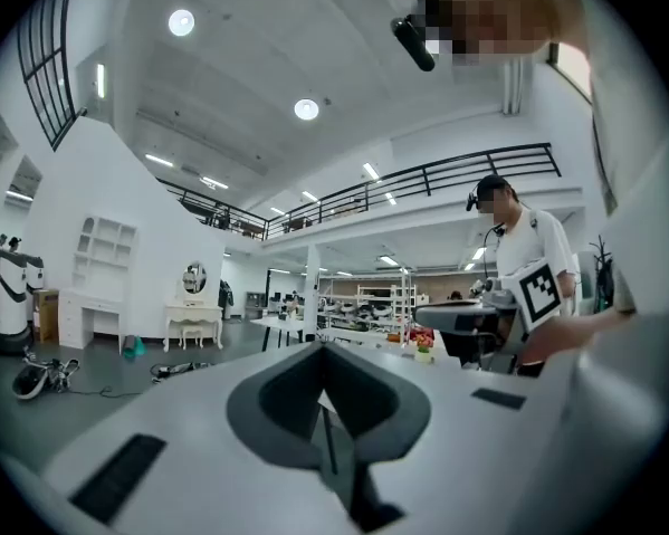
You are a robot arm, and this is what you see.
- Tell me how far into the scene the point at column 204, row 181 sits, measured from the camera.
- about 5.60 m
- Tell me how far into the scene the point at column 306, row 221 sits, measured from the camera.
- about 4.76 m
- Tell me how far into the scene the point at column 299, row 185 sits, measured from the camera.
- about 6.59 m
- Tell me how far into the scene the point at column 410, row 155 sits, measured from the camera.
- about 3.16 m
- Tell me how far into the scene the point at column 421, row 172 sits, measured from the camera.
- about 2.94 m
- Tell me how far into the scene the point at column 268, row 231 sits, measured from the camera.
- about 6.06 m
